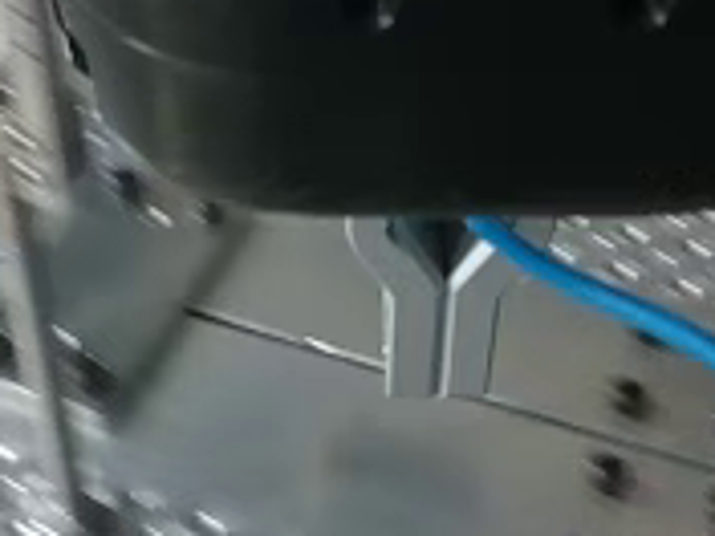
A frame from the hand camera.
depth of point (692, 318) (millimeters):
377
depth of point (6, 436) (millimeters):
328
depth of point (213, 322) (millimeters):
365
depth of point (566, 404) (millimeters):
347
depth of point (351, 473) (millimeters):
324
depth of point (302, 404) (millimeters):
342
